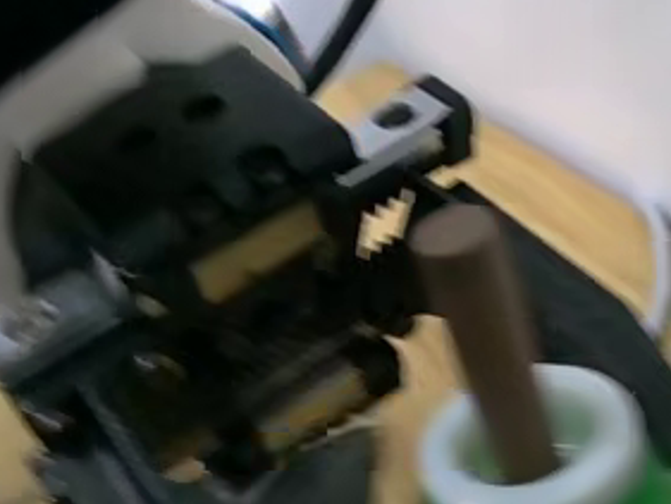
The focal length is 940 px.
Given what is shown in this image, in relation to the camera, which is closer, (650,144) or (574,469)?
(574,469)

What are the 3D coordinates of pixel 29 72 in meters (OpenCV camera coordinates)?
(-0.037, -0.022, 0.125)

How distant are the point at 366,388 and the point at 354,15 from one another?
4.14 inches

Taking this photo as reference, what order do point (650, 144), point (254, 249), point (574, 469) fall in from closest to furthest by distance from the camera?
point (574, 469), point (254, 249), point (650, 144)

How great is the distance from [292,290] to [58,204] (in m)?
0.033

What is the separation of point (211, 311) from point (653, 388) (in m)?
0.060

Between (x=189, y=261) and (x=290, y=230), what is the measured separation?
0.59 inches

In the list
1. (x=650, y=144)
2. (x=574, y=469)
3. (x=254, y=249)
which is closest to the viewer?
(x=574, y=469)

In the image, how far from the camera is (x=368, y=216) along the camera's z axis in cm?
14.6

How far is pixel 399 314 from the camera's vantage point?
0.500 feet

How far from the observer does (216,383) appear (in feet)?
0.452

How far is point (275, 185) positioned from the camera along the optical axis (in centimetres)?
12.6

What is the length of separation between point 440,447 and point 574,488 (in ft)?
0.045

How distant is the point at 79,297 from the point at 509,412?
7.1 cm

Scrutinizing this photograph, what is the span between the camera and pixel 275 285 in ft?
0.442

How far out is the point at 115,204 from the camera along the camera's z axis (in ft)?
0.406

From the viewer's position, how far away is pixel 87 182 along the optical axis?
0.127 m

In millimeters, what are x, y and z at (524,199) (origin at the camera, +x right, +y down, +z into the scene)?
(89, -24, 438)

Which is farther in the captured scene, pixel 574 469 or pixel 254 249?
pixel 254 249

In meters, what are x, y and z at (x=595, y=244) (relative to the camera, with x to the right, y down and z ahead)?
(0.112, -0.003, 0.391)

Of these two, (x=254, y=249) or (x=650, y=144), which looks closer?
(x=254, y=249)

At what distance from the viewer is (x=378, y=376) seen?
156 mm

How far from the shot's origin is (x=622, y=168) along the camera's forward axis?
414 mm
